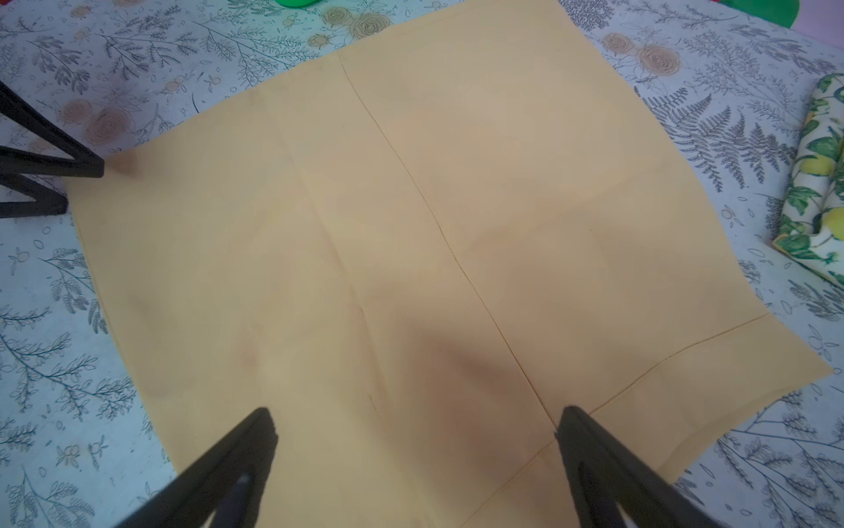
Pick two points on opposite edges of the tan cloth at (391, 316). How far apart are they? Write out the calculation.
Physical size ≈ 43.6 cm
Edge pixels: (157, 431), (691, 171)
Apparent size = √((691 - 157)² + (431 - 171)²) = 594 px
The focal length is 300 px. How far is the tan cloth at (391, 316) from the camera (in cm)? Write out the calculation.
Distance = focal length · physical size / apparent size = 300 · 43.6 / 594 = 22.0 cm
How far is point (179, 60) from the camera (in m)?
0.302
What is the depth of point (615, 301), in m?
0.213
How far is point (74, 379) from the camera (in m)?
0.200
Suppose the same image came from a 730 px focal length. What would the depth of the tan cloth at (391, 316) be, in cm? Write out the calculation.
Distance = focal length · physical size / apparent size = 730 · 43.6 / 594 = 53.6 cm
